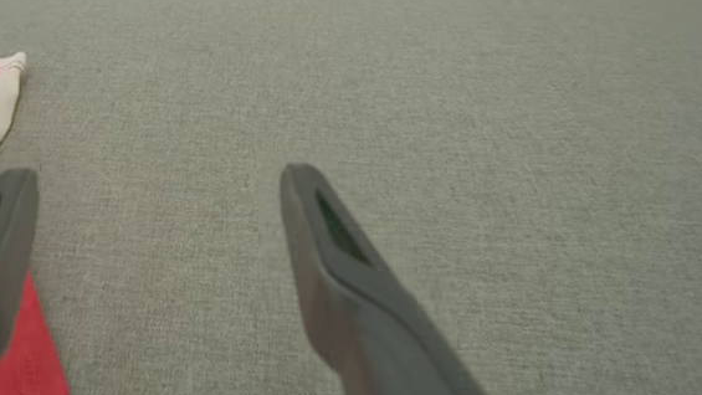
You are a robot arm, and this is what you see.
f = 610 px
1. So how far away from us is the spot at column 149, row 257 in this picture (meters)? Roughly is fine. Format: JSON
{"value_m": 0.21}
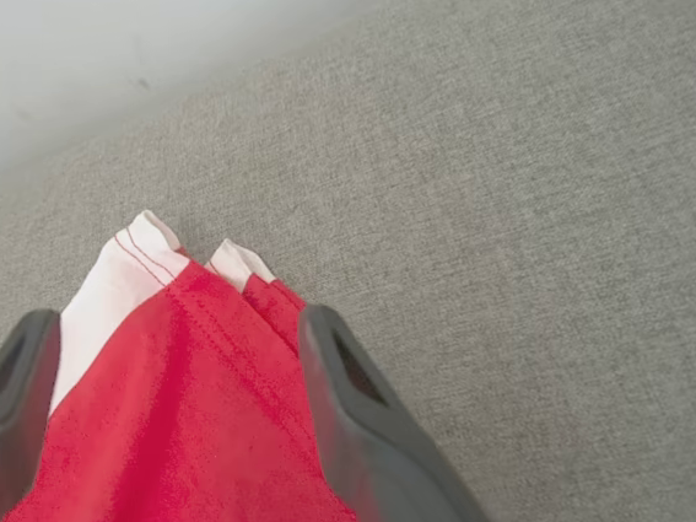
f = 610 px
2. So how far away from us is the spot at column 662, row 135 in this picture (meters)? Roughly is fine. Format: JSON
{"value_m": 0.17}
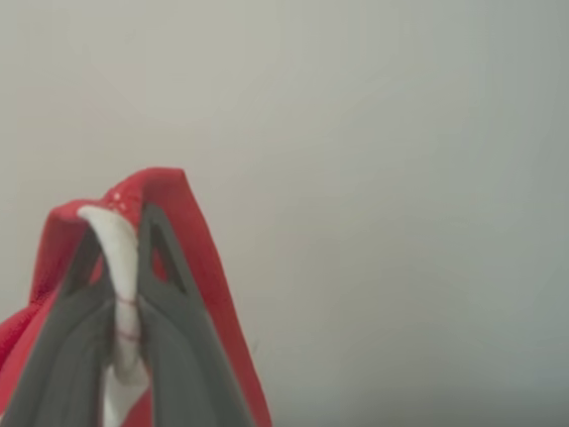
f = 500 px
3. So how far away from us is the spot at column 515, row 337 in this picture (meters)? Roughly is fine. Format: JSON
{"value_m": 0.40}
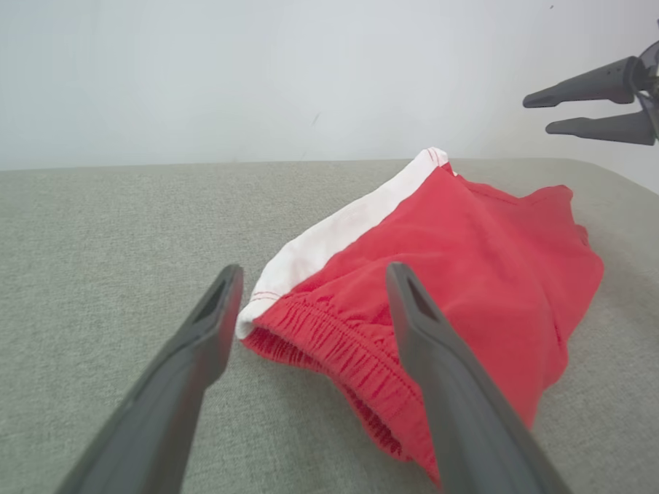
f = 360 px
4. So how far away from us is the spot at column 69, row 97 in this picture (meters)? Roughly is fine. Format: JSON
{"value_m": 0.40}
